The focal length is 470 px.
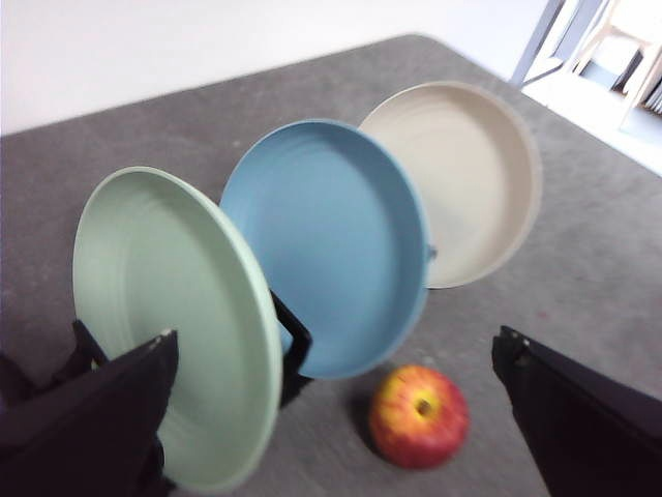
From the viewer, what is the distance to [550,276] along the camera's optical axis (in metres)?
0.556

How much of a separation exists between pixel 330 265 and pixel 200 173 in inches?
10.26

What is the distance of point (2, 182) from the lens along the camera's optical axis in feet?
1.588

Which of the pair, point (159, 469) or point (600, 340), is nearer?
point (159, 469)

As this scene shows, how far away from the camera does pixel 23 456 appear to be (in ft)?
0.244

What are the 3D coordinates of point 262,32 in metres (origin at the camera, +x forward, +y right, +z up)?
(0.691, -0.112, 0.317)

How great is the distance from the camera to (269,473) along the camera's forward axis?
351mm

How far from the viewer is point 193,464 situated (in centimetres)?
29.7

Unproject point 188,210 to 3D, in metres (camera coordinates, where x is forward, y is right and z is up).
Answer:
(0.288, -0.092, 0.024)

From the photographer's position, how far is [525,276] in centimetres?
54.6

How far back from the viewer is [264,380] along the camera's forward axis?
0.820 ft

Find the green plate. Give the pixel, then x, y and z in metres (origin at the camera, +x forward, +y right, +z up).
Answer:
(167,310), at (0.324, -0.118, -0.042)

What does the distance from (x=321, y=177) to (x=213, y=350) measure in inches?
6.12

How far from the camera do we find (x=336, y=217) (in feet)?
1.201

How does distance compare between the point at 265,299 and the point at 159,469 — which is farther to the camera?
the point at 159,469

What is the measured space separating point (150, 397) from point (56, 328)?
0.339 metres

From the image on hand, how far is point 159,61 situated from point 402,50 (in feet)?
1.538

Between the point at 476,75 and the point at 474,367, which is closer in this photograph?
the point at 474,367
